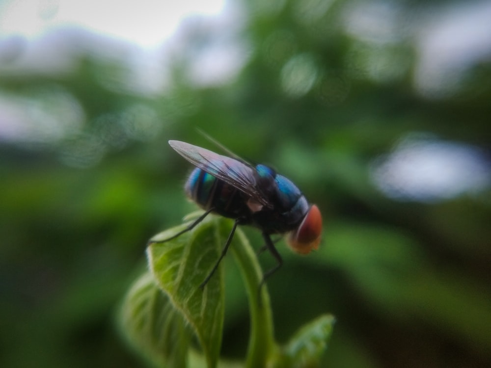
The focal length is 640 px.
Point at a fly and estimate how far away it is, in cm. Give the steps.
Location: (249, 202)
Endpoints: (169, 143), (319, 242)
Apparent span = sqrt((319 - 169)^2 + (242 - 143)^2) = 180 px
Actual span ≈ 1.1 cm
Distance from the camera = focal length * actual span / apparent span = 640 * 1.1 / 180 = 3.9 cm
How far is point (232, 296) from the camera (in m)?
0.052
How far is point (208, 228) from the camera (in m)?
0.035
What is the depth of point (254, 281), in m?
0.034
